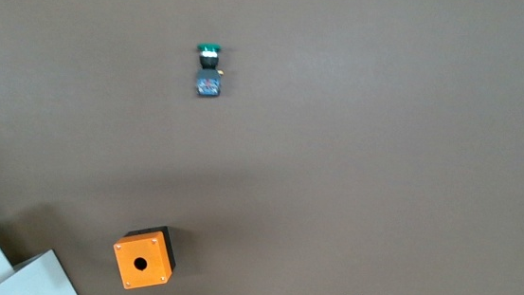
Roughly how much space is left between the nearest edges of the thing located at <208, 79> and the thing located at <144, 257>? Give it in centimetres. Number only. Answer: 22.7
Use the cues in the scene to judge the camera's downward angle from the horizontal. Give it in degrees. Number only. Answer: 84
